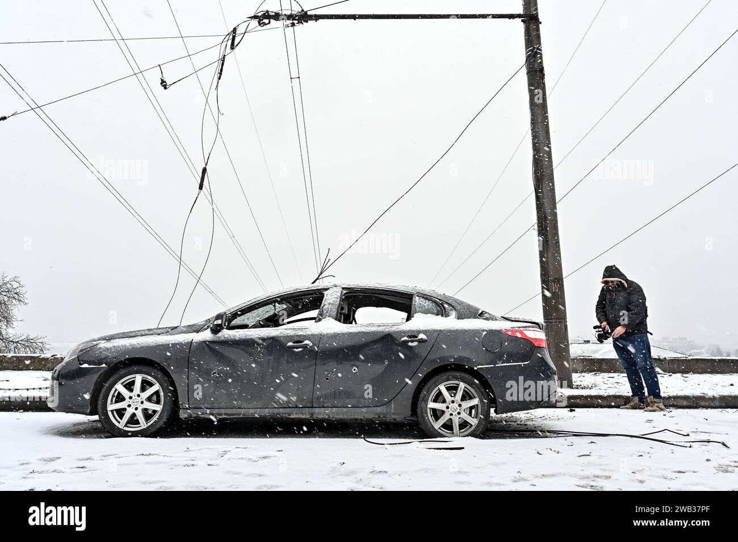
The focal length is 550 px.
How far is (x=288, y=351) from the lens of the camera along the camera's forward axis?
16.5ft

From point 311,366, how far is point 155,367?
146cm

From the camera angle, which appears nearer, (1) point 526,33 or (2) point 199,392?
(2) point 199,392

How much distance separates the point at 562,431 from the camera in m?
5.27

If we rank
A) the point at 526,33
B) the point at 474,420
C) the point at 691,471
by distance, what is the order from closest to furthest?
the point at 691,471
the point at 474,420
the point at 526,33

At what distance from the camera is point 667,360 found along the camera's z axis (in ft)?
32.6

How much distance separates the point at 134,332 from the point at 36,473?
193cm

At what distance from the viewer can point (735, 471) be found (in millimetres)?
3676

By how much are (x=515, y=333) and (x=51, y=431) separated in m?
4.56

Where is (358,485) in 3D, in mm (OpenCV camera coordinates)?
(-62, 1273, 3262)

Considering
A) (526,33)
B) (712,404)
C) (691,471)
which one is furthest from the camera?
(526,33)

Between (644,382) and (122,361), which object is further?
(644,382)

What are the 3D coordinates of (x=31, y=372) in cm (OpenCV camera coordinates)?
(-635, 190, 1034)

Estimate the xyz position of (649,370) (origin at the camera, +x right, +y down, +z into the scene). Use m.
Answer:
(3.29, 1.16, 6.44)

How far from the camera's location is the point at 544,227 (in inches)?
326

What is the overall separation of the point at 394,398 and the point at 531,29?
22.4ft

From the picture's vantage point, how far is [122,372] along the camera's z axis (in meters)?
5.01

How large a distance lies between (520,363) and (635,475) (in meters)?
1.51

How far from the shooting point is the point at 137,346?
5.05 m

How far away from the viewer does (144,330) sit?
5.37 meters

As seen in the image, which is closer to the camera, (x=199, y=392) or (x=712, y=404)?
(x=199, y=392)

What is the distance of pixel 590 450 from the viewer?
434 centimetres
